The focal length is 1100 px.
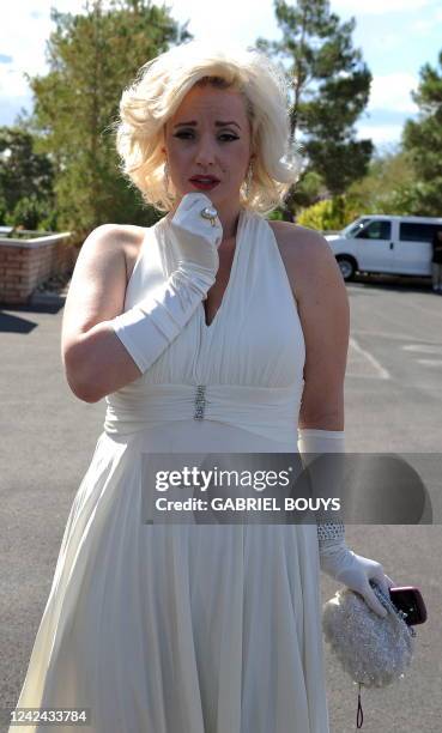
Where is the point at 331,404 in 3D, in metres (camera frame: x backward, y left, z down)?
(-2.49, -0.25, 0.09)

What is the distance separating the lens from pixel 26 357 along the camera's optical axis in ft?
40.3

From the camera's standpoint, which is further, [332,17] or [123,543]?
[332,17]

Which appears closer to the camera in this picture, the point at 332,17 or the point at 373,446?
the point at 373,446

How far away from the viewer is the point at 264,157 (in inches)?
99.9

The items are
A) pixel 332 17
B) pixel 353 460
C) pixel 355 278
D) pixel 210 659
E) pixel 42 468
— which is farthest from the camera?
pixel 332 17

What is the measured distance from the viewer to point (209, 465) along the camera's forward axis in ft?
7.66

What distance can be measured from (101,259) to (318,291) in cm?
47

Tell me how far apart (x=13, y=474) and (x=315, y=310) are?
494 cm

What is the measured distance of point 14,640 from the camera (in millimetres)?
4359

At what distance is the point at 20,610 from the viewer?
4672mm

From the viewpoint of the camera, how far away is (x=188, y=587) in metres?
2.28

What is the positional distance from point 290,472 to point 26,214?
29.0 metres

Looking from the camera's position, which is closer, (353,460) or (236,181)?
(236,181)

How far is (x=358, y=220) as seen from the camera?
29719 millimetres

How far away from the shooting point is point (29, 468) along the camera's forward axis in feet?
23.5

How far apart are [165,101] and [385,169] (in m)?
67.5

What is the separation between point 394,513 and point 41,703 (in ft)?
9.82

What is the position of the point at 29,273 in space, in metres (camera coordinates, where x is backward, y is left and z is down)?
(-18.34, 3.19, -1.54)

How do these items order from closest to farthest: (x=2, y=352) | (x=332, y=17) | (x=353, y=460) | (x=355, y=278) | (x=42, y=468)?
(x=353, y=460)
(x=42, y=468)
(x=2, y=352)
(x=355, y=278)
(x=332, y=17)

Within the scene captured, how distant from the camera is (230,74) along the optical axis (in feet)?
7.88

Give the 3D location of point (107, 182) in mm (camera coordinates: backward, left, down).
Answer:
(-24750, 2553, -4125)

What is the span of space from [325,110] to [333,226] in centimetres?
395
